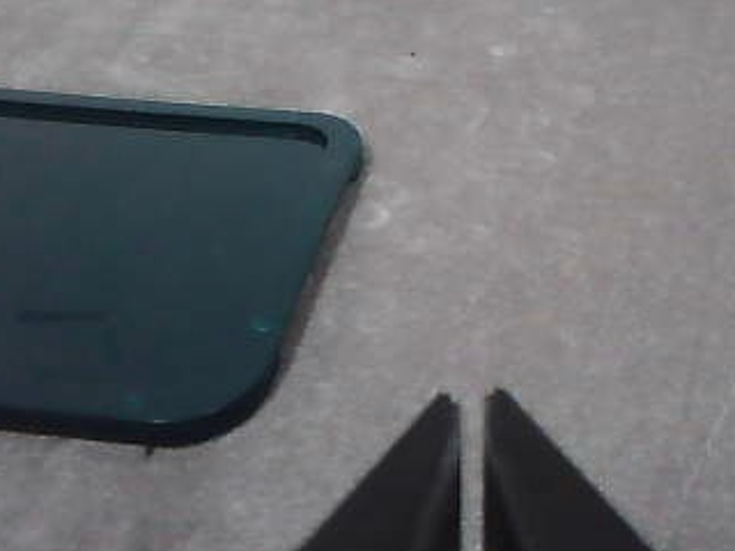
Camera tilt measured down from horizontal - 39 deg
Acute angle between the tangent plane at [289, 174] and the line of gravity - 89 deg
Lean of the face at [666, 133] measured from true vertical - 90 deg
